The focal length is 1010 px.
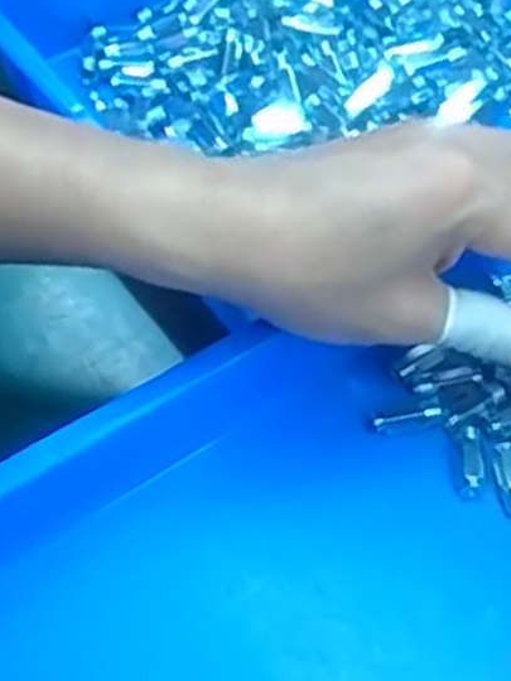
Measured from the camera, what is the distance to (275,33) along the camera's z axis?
1.676ft

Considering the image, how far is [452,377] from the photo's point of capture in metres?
0.411

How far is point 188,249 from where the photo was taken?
328 millimetres

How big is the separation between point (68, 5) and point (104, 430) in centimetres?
26.4

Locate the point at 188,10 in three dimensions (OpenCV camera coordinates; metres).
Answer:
(-0.031, -0.162, 0.531)

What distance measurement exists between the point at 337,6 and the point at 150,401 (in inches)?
9.79

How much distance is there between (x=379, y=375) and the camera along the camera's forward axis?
41.7 centimetres

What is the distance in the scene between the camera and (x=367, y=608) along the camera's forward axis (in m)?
0.364

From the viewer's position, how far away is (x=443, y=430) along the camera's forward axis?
400 mm

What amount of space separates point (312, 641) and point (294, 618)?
0.43 inches

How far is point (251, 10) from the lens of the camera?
52.5 cm

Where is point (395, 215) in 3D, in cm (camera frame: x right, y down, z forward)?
(4.4, -3.9, 32.1)

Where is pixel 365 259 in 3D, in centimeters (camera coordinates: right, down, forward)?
(3.5, -2.5, 32.4)

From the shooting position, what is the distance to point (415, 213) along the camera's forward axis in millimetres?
321

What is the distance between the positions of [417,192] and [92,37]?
27.9cm

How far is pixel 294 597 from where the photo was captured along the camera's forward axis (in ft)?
1.205
